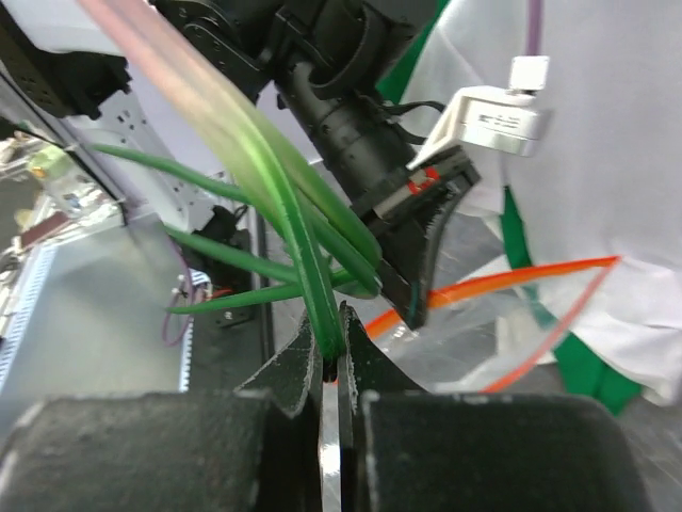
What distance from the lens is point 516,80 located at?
0.708 ft

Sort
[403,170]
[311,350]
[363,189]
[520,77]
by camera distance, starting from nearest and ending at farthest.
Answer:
[311,350] < [520,77] < [403,170] < [363,189]

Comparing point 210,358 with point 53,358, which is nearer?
point 210,358

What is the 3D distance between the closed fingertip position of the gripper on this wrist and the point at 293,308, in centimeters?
48.9

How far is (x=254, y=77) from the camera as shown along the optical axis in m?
0.26

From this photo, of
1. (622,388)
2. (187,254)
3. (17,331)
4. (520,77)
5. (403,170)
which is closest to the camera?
(520,77)

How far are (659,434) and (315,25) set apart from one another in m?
0.48

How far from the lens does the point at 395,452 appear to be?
3.2 centimetres

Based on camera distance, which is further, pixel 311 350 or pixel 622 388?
pixel 622 388

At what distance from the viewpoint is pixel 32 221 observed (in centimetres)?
101.6

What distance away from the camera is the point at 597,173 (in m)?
0.35

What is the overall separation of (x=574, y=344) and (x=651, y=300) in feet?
0.29

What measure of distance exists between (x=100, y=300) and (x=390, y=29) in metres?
0.74

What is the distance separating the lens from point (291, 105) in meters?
0.28

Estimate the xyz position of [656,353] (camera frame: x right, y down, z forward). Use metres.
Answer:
(0.318, 0.096, 0.413)

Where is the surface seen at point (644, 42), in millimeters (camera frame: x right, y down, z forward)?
(200, -141, 271)

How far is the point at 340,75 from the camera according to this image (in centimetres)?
24.0

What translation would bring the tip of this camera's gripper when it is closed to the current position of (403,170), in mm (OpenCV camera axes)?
(40, -72, 96)

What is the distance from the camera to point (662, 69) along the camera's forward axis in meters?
0.28

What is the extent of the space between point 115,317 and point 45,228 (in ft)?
1.40

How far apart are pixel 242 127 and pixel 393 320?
246 mm

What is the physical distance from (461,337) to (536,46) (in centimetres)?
34.7

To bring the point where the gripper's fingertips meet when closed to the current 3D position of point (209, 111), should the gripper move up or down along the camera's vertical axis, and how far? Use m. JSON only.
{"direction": "up", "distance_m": 0.056}

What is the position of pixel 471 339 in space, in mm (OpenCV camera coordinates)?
(166, 103, 522)

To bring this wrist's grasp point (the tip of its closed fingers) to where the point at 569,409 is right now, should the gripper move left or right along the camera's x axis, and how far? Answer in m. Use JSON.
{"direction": "right", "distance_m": 0.021}

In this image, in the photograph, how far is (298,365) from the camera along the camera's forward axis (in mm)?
92

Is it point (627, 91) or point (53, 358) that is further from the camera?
point (53, 358)
